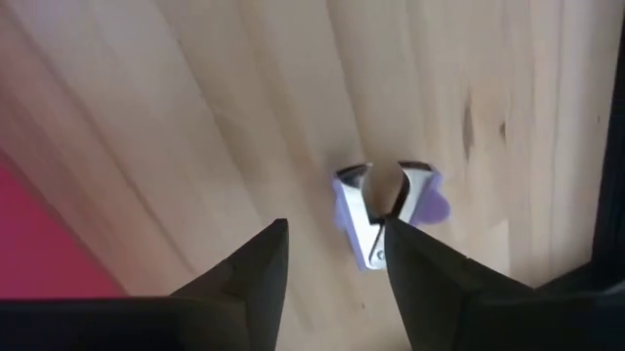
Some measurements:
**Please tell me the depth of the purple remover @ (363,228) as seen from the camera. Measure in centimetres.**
The camera is 13.4 centimeters from the purple remover @ (363,228).

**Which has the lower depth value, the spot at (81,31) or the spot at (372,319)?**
Should be the spot at (81,31).

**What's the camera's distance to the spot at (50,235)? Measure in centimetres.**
Maybe 11.4 centimeters.

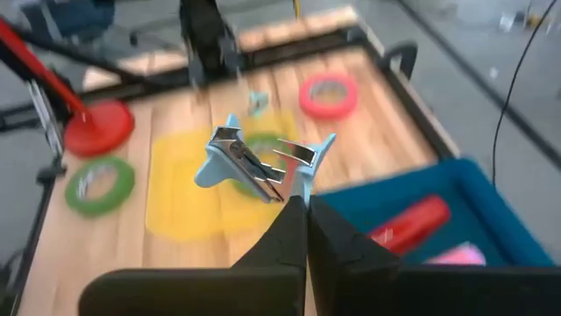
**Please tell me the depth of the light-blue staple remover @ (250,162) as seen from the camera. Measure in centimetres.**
The camera is 12.8 centimeters from the light-blue staple remover @ (250,162).

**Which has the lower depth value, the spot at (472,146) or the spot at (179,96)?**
Should be the spot at (179,96).

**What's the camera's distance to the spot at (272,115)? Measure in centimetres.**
Maybe 56.0 centimeters.

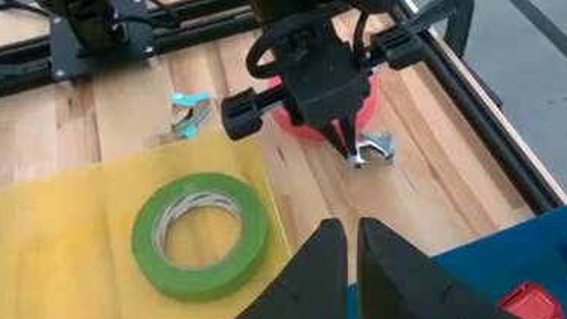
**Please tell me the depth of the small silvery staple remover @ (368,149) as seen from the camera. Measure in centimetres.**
The camera is 50.6 centimeters from the small silvery staple remover @ (368,149).

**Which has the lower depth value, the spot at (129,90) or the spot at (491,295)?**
Should be the spot at (491,295).

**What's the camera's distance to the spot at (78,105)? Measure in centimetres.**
Maybe 59.2 centimeters.

